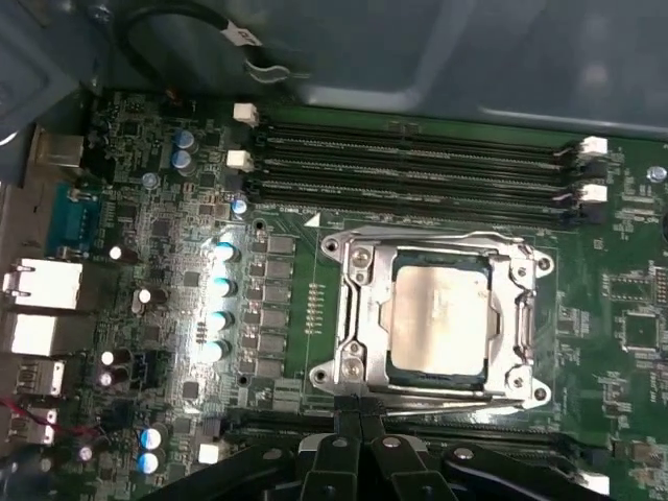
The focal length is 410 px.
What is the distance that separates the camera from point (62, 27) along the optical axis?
126 mm

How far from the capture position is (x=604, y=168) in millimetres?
172

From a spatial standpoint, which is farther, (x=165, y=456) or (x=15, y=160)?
(x=165, y=456)

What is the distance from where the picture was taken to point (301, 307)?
180 mm

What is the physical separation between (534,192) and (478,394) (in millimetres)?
93

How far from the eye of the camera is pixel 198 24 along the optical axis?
141mm

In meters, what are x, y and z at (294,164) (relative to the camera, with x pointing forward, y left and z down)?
(0.185, 0.017, -0.041)

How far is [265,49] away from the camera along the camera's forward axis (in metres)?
0.157

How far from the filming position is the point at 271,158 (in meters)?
0.183

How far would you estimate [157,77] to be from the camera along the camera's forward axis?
0.170 meters

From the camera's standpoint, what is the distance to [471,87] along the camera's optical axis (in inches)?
6.61

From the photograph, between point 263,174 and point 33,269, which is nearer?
point 33,269

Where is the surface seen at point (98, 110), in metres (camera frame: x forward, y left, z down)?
(0.187, 0.108, -0.067)

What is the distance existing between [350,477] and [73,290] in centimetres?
12.0

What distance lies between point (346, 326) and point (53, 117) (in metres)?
0.146

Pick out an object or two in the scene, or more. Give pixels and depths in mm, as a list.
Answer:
- cpu [438, 313]: 173 mm
- motherboard socket [350, 313]: 176 mm

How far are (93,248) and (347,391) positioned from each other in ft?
0.415
